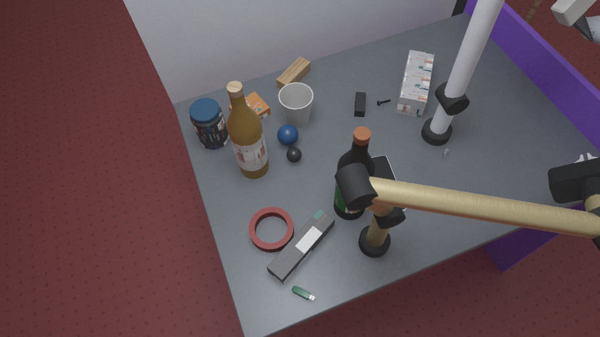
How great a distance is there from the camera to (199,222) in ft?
5.85

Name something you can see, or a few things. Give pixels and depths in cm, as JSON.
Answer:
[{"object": "block", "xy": [294, 73], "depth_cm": 113.6}, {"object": "plug", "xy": [303, 293], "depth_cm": 84.2}, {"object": "cup", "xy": [296, 99], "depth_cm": 107.7}]

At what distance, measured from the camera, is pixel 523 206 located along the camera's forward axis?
0.61 meters

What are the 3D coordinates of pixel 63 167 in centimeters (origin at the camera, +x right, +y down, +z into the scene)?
(-117.6, -0.5, 195.8)

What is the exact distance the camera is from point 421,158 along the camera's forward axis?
1018 mm

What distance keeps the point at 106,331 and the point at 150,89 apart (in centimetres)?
126.3

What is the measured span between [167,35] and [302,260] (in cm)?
67.9

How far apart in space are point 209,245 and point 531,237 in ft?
4.13

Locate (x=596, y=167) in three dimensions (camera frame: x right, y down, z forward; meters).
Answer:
(0.550, -0.002, 0.730)

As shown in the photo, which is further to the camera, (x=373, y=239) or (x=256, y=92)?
(x=256, y=92)

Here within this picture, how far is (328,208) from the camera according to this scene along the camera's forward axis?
0.95 m

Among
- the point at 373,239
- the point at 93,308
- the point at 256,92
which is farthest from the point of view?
the point at 93,308

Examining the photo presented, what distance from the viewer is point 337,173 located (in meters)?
0.62

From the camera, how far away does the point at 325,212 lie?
0.91 meters

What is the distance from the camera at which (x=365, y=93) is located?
1.10 metres

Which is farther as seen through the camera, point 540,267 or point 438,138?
point 540,267

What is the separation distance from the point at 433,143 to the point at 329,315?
0.88 meters

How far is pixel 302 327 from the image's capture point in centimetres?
154.5
